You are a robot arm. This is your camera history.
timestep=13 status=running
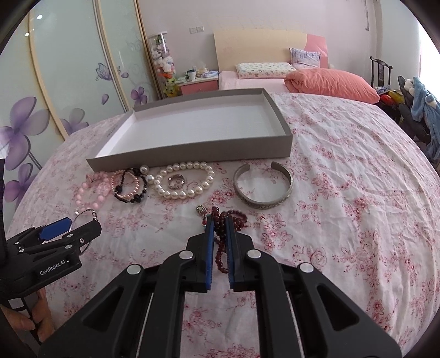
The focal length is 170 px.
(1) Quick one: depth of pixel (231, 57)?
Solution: 166.0 centimetres.
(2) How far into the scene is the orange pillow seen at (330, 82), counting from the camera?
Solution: 80.9 centimetres.
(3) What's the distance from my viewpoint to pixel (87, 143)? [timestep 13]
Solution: 35.8 centimetres.
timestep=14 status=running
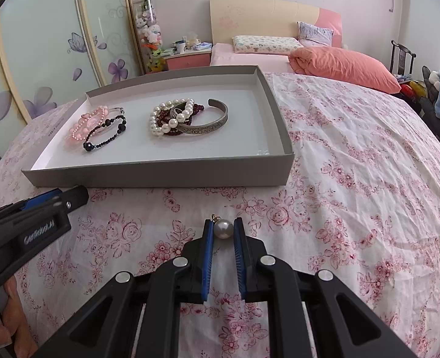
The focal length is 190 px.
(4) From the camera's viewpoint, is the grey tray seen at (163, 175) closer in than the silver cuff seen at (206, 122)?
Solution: Yes.
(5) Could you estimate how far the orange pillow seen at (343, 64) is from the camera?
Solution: 72.8 centimetres.
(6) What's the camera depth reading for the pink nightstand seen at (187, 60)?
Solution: 154.5 centimetres.
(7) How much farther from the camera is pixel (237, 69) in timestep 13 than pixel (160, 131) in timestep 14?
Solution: 141.1 centimetres.
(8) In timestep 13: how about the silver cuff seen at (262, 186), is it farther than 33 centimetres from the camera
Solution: No.
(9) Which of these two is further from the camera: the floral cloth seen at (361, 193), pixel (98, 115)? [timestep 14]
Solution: Pixel (98, 115).
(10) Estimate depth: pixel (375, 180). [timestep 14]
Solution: 13.9 centimetres.
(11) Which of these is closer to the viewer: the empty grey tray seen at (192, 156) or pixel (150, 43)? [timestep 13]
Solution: The empty grey tray seen at (192, 156).
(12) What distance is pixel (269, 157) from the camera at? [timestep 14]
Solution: 11.9 centimetres.
